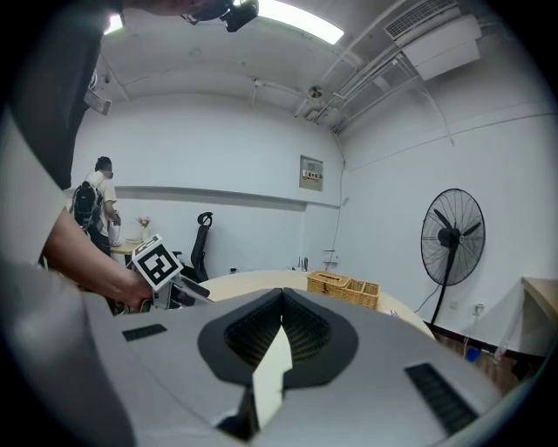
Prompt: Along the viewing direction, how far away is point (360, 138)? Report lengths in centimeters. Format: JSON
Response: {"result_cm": 181.8}

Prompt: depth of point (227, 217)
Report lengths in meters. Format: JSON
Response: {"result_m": 1.735}

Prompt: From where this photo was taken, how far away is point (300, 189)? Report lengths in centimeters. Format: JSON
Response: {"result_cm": 196.2}

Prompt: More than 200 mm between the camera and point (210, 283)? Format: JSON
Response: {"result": true}

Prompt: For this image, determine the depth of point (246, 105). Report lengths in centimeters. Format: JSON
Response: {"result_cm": 163.1}

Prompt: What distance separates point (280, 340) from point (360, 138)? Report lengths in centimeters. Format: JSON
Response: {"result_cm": 270.7}

